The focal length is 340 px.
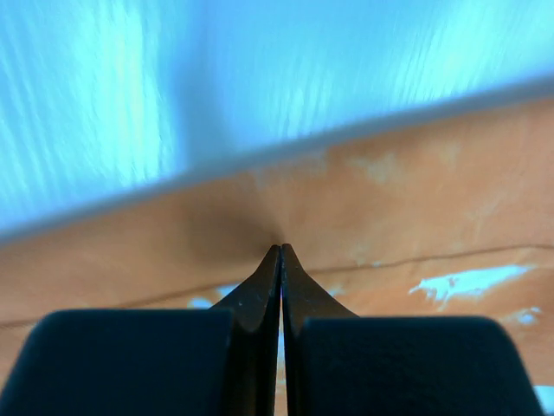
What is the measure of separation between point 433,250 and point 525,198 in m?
0.051

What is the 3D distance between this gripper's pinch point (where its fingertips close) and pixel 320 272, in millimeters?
35

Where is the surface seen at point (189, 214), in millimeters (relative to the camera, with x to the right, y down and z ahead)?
(-39, 2, 141)

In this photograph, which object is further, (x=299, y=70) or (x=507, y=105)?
(x=507, y=105)

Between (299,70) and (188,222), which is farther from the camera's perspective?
(188,222)

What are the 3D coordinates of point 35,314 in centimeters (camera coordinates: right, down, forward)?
(-11.5, 4.9, 15.7)

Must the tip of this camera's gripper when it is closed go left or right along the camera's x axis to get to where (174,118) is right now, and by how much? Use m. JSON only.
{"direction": "left", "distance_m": 0.037}

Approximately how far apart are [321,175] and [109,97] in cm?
8.4

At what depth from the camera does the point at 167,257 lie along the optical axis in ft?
0.497

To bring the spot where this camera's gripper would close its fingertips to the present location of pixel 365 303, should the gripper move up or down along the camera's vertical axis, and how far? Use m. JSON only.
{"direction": "down", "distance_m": 0.035}

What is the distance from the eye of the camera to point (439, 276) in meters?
0.190

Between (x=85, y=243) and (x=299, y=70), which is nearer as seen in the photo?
(x=299, y=70)

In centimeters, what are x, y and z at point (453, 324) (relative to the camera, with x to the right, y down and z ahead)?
(1.7, 1.1, 3.3)

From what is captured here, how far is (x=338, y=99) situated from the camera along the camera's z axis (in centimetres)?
12.7

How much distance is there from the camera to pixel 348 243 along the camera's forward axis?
16.6cm

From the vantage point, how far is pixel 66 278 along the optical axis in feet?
0.486

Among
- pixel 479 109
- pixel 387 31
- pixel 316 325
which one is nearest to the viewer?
pixel 316 325

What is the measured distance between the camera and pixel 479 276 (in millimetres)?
197

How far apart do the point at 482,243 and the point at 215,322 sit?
0.187 metres

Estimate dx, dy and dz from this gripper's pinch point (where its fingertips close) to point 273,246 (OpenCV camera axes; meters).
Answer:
(-0.002, -0.003, -0.007)

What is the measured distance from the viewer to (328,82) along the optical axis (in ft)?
0.406

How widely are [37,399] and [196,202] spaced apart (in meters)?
0.112

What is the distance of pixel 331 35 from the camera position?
114mm

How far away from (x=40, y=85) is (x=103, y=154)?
0.029m

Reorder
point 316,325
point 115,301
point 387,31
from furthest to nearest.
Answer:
point 115,301
point 387,31
point 316,325

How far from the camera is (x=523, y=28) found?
4.96 inches

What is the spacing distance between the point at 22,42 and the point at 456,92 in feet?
0.497
